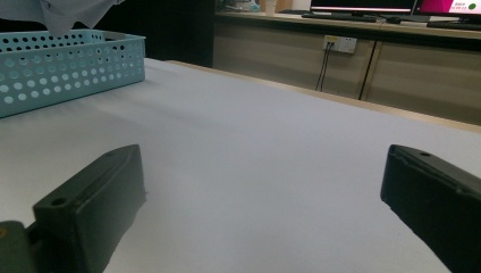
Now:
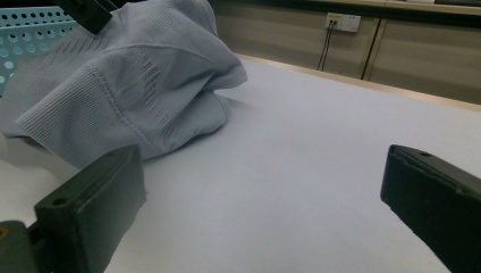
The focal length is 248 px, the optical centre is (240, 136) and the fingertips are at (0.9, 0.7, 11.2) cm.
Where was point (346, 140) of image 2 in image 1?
[343, 158]
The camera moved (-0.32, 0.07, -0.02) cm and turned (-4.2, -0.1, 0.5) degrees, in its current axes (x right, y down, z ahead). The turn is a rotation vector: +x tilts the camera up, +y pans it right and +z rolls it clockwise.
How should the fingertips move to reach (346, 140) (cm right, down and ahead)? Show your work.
In image 1: (343, 158)
Lens distortion: small
With the camera's turn undone = (343, 158) rotated by (4.2, 0.1, -0.5) degrees = (343, 139)
Parallax in x = 343 - 346 = -3 px, too small to triangulate
Depth ≈ 27.4 cm
Right of the camera ≈ 11.9 cm
Down from the camera ≈ 0.5 cm
Offset = (right, down, depth) - fingertips = (11.9, 0.5, 27.4) - (0.9, 0.7, 11.2) = (11.0, -0.2, 16.2) cm
Would the fingertips close on that exact spot? no
